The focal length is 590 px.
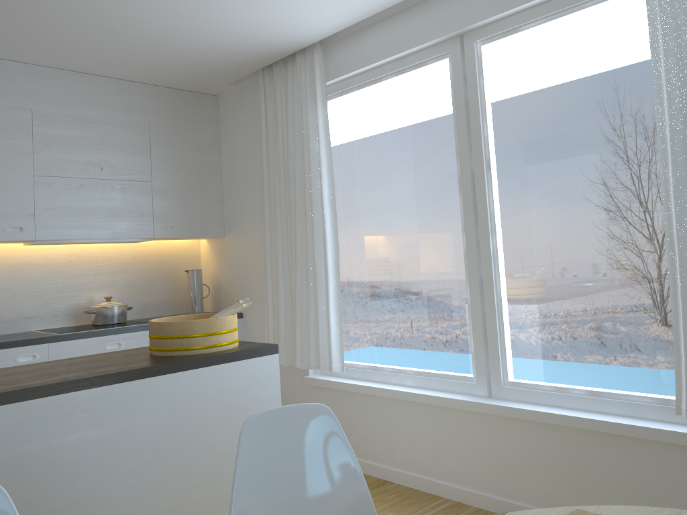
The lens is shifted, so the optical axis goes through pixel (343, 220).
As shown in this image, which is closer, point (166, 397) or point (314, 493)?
point (314, 493)

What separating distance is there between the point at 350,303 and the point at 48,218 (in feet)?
6.68

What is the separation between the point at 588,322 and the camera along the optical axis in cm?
271

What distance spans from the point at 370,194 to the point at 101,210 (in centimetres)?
188

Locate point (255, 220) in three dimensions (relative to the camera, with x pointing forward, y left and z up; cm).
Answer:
(445, 66, 0)

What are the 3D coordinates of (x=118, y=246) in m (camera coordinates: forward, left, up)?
(4.55, 1.72, -0.20)

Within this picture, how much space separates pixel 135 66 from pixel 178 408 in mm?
2651

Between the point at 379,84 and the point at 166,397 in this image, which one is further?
the point at 379,84

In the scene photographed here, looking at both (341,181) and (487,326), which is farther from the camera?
(341,181)

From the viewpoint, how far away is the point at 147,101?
173 inches

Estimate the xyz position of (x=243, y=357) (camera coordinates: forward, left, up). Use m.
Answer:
(2.43, 0.41, -0.56)

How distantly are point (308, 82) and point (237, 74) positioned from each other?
28.1 inches

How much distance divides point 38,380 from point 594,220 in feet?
7.68

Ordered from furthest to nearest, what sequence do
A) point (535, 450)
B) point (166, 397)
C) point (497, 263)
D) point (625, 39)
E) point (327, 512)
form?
point (497, 263)
point (535, 450)
point (625, 39)
point (166, 397)
point (327, 512)

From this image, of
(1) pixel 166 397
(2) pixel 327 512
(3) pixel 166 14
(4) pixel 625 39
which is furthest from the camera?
(3) pixel 166 14

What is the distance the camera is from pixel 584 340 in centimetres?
273

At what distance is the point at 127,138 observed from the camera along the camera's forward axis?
4.27m

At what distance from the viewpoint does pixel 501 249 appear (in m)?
3.04

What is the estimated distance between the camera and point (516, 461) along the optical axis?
2.87m

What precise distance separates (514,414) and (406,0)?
2294mm

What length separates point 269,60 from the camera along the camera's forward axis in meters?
4.08

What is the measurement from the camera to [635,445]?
248 centimetres

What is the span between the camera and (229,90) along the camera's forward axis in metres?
4.71
